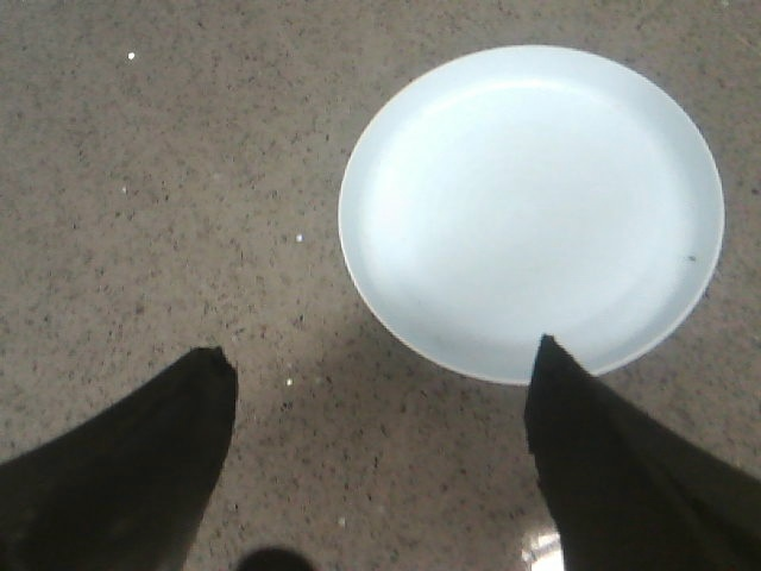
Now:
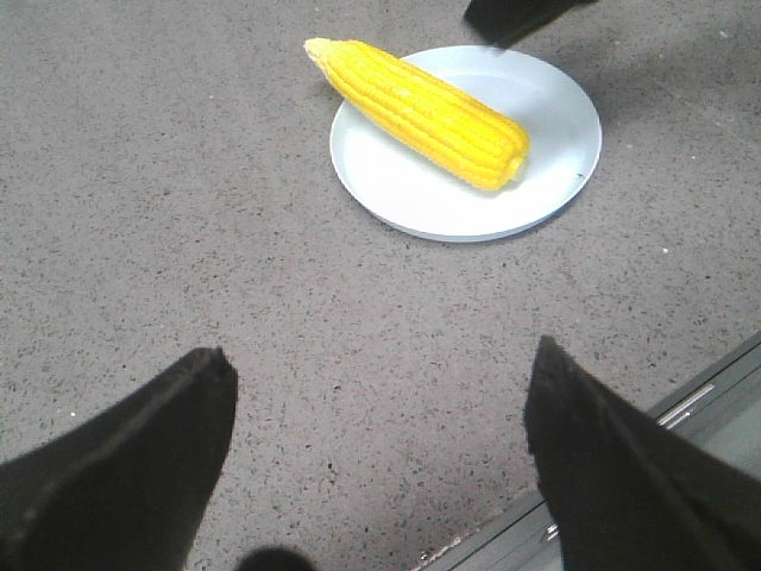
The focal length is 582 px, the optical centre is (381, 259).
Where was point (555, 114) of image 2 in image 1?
[647, 151]
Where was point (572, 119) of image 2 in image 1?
[674, 161]
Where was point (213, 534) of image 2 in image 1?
out of view
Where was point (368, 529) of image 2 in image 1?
out of view
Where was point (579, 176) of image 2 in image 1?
[691, 261]
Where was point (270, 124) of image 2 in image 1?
[254, 187]
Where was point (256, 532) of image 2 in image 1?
out of view
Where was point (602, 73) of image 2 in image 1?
[706, 63]
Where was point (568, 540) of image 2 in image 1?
on the gripper
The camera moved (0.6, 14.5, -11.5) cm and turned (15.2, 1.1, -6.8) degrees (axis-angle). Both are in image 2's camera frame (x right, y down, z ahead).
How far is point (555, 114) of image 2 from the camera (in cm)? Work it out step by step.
In image 1: (647, 151)
Lens distortion: small
Without the rotation = (647, 151) rotated by (-15.2, -1.1, 6.8) degrees = (634, 338)
Disparity in y = 338 - 114 = 224 px
Pixels from centre = 338 - 259 = 79 px
Depth = (focal length × move down - pixels from centre × move ahead) / disparity = (582 × 14.5 - 79 × (-11.5)) / 224 = (8439 - (-908.5)) / 224 = 9347.5 / 224 = 41.7 cm
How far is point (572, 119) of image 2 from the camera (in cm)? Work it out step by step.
In image 1: (674, 161)
Lens distortion: small
Without the rotation = (674, 161) rotated by (-15.2, -1.1, 6.8) degrees = (660, 351)
Disparity in y = 351 - 119 = 232 px
Pixels from centre = 351 - 259 = 92 px
Depth = (focal length × move down - pixels from centre × move ahead) / disparity = (582 × 14.5 - 92 × (-11.5)) / 232 = (8439 - (-1058)) / 232 = 9497 / 232 = 40.9 cm
